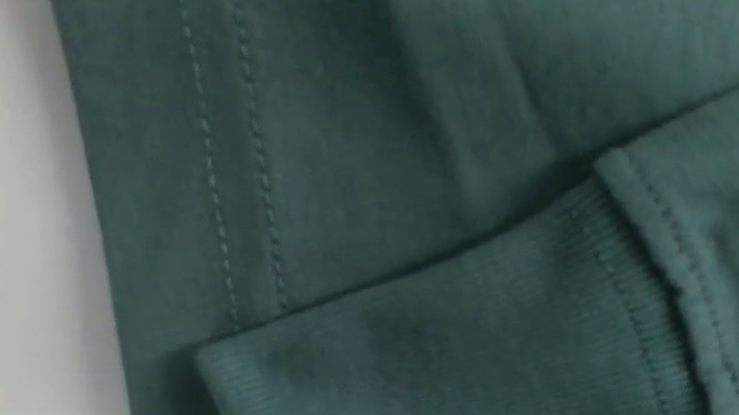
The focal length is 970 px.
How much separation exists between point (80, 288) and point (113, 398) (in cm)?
1.5

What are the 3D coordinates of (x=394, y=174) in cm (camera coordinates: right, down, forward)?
(0.3, -0.4, 12.1)

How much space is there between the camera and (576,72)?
0.118 meters

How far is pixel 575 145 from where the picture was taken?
4.68 inches

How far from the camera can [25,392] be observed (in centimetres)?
13.0

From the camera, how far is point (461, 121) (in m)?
0.120

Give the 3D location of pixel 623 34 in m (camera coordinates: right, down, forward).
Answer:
(0.030, -0.021, 0.117)

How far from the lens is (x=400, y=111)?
120 mm

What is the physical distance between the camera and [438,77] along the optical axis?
119mm

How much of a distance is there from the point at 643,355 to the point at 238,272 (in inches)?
2.03

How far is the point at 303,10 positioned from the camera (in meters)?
0.120

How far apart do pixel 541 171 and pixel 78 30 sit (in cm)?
5.9

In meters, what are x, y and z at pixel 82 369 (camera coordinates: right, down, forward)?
(-0.037, 0.021, 0.129)

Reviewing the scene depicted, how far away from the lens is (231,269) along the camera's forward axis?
12.5cm

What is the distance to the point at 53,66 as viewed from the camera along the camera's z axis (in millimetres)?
125

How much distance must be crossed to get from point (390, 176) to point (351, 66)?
0.014 metres
